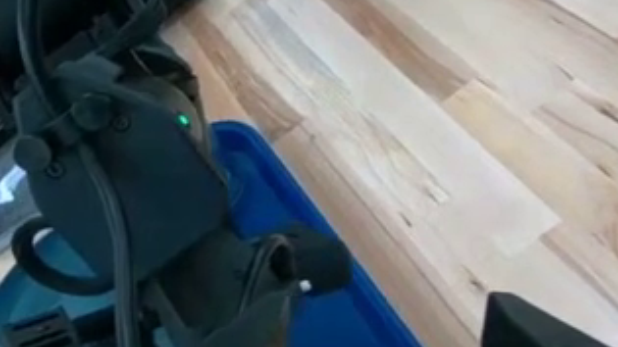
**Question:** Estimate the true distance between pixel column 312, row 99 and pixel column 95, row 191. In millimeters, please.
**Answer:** approx 388mm

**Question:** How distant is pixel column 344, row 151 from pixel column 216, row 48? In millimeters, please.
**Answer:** Straight line: 241mm.

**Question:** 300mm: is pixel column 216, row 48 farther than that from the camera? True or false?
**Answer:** true

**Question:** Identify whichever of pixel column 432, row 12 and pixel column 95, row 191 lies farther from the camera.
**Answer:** I'd go with pixel column 432, row 12.

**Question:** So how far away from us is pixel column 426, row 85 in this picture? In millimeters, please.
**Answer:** The camera is 549mm from pixel column 426, row 85.

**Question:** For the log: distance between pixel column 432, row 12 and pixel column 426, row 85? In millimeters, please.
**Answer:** 88mm or so.

